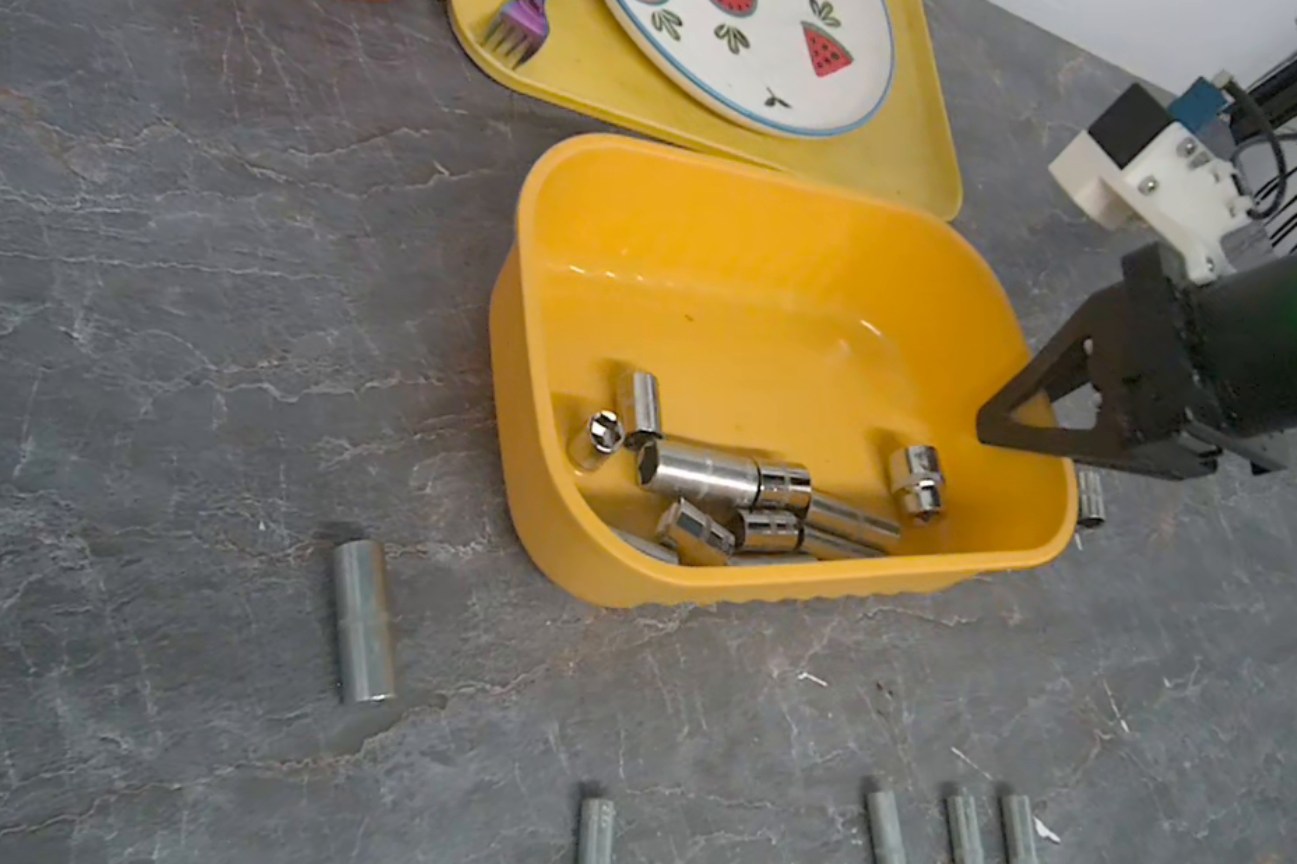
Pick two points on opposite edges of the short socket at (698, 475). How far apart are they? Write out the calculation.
Physical size ≈ 5.1 cm
Edges: (636, 458), (756, 491)
Size in pixels = √((756 − 636)² + (491 − 458)²) = 124 px
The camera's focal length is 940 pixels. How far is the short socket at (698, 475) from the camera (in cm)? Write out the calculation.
Depth = focal length × physical size ÷ size in pixels = 940 × 5.1 ÷ 124 = 38.7 cm
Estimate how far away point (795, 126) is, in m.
0.484
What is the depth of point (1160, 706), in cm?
48.9
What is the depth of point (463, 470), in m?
0.343
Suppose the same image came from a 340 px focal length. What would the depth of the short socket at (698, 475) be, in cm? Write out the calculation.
Depth = focal length × physical size ÷ size in pixels = 340 × 5.1 ÷ 124 = 14.0 cm
